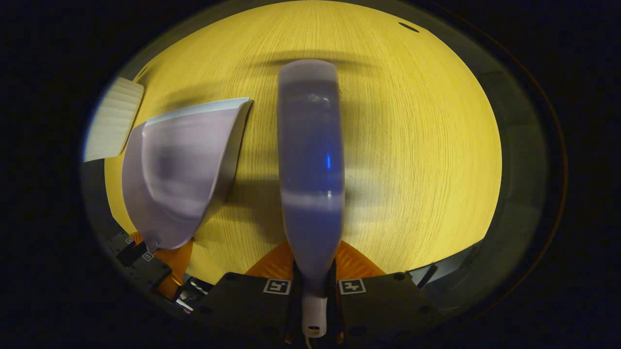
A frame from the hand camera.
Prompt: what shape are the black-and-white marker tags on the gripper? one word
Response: Square

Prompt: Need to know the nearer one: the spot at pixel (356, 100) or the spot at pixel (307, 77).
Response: spot at pixel (307, 77)

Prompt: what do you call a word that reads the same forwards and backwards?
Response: A palindrome

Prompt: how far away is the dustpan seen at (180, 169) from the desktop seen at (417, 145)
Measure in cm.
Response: 23.2

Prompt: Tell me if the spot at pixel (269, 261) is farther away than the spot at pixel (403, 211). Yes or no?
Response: no

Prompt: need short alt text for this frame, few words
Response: Fisheye view of grippers and pale purple tools

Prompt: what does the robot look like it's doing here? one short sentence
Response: A gripper is holding a pale purple tool by its handle above a wood-grain surface.

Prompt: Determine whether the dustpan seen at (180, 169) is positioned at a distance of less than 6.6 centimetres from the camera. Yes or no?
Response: no

